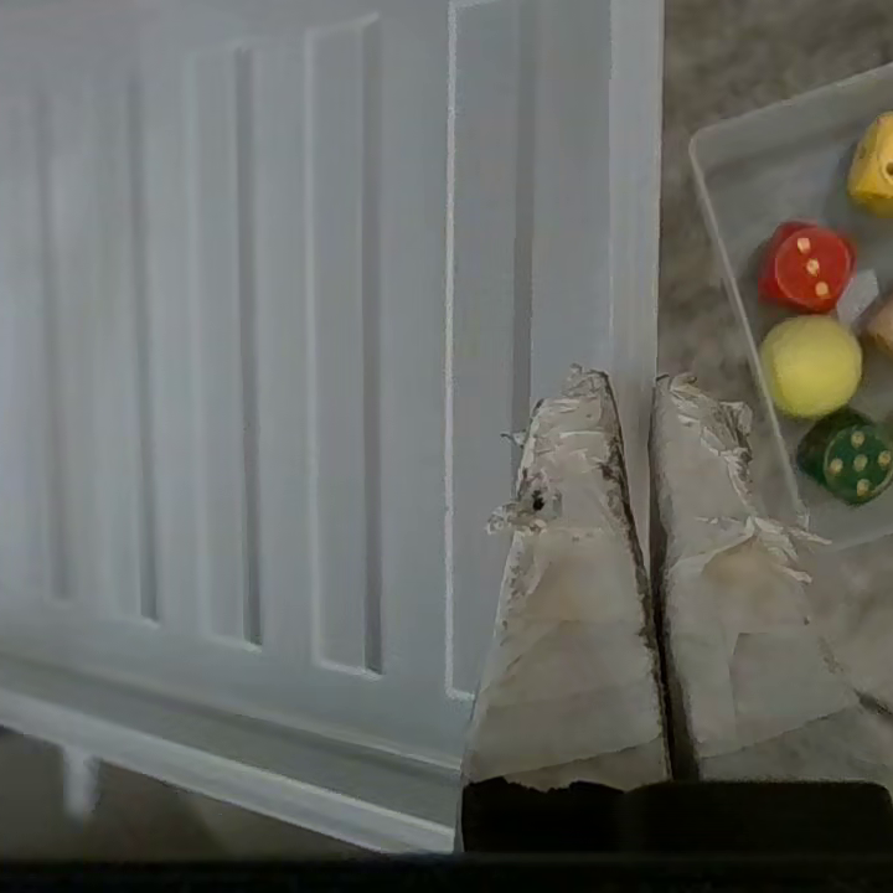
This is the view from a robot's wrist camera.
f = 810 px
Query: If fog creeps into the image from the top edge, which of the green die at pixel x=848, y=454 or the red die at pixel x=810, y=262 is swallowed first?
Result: The red die
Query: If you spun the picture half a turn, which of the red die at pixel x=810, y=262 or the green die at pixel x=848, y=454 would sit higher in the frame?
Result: The green die
